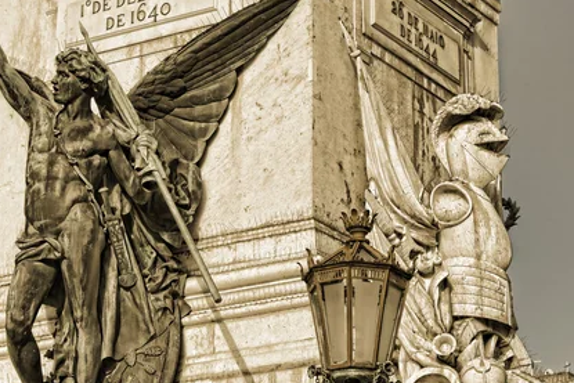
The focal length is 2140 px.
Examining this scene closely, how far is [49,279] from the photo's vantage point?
74.5ft

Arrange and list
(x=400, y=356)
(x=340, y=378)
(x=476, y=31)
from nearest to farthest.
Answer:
(x=340, y=378) < (x=400, y=356) < (x=476, y=31)

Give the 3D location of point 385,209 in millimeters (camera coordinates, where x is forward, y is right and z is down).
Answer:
(23341, 1073, 196)

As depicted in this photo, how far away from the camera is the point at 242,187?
77.2 ft

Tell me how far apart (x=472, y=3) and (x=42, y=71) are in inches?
217

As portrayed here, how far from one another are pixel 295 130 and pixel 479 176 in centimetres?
211

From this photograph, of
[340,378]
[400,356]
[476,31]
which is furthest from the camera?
[476,31]

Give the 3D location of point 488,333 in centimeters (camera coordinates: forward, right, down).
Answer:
(2274, 215, 152)

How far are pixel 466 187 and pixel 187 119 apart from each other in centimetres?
319

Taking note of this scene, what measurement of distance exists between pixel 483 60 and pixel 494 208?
3.75 metres

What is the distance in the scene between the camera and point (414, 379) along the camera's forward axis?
21.7 m

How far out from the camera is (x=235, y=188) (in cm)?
2356

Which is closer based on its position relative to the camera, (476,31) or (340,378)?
(340,378)

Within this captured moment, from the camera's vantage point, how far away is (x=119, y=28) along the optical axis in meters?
25.1

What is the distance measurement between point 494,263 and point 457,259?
0.42m

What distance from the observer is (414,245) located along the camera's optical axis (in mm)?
23088

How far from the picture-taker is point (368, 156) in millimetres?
23719

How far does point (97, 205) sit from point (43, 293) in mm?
1108

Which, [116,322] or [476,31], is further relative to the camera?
[476,31]

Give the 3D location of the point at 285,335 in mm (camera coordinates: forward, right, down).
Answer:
(22399, -15, 1509)

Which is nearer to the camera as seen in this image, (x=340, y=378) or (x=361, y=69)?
(x=340, y=378)

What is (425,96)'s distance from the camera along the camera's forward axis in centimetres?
2542

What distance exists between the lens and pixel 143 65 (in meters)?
24.7
